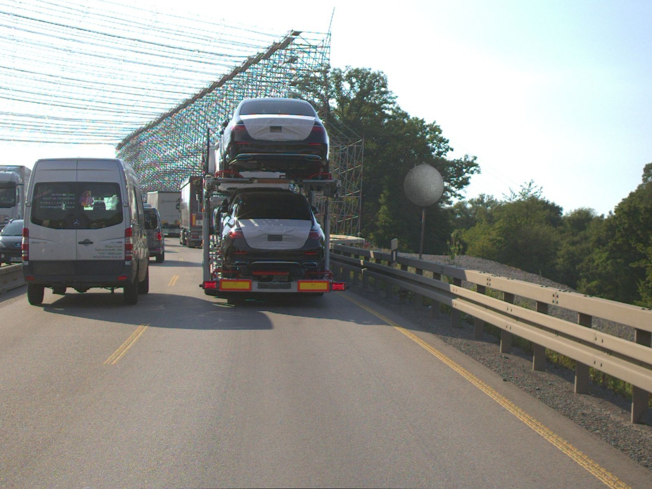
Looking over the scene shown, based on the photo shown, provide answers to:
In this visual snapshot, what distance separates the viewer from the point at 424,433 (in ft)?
34.0

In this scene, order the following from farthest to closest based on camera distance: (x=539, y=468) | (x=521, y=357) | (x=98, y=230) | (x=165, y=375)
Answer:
1. (x=98, y=230)
2. (x=521, y=357)
3. (x=165, y=375)
4. (x=539, y=468)

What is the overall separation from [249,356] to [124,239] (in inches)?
338

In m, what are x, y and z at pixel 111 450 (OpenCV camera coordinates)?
(-1.44, 1.38, 9.35)

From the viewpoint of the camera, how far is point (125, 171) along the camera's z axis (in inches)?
940

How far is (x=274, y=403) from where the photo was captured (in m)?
11.8

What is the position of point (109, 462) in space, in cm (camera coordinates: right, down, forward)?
(-137, 137, 880)

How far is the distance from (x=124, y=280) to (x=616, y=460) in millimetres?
15524

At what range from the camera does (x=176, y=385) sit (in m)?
12.9

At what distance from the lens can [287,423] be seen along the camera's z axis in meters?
10.6

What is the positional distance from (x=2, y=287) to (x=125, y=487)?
19.9 m

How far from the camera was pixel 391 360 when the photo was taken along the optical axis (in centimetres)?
1555

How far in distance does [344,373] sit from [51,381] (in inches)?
118

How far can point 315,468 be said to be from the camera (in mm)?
8777

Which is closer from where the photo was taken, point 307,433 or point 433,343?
point 307,433

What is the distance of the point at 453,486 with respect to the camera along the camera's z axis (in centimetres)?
823

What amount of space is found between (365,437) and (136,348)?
6.90m

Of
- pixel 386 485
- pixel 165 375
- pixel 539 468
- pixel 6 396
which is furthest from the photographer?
pixel 165 375

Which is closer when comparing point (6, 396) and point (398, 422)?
point (398, 422)

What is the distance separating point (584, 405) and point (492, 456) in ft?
10.2

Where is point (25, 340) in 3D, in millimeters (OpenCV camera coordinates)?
(-3800, 1197, 17567)

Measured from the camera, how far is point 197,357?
50.9 feet

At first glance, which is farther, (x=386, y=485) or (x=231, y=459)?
(x=231, y=459)
